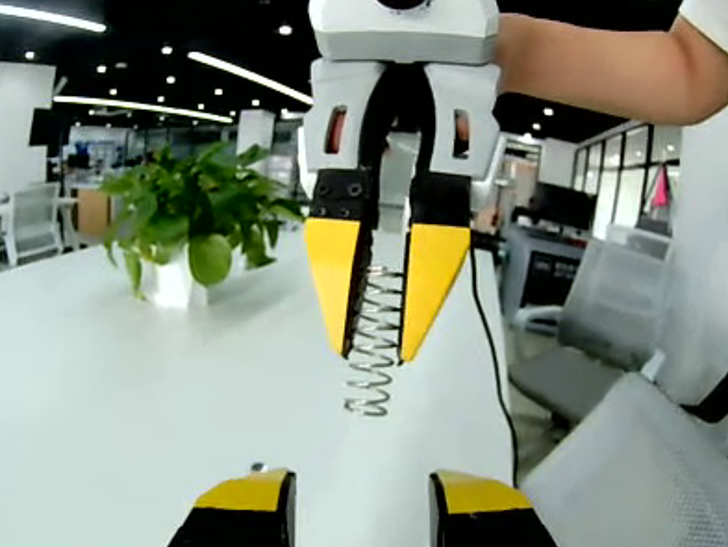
Looking at this photo, is the spot at pixel (575, 178) farther from the camera than the spot at pixel (364, 444)?
yes
How far from the camera would you say the spot at pixel (188, 130) is? Answer in a sentence.
From the lens, the spot at pixel (188, 130) is about 563.3 cm away.
Going by depth from the camera, is the spot at pixel (60, 310) the nearer one relative to the spot at pixel (564, 249)?
yes
Estimate the camera's range to the spot at pixel (512, 503). Answer in a sentence.
The distance between the lens and the spot at pixel (512, 503) is 8.0 cm.
Is distance camera to the spot at pixel (445, 360) smaller than 40 cm?
no
Based on this photo, what's the distance between the spot at pixel (188, 130) and the spot at pixel (445, 360)? Answer in a sentence.
As the crow flies, the spot at pixel (188, 130) to the spot at pixel (445, 360) is 636.0 cm.
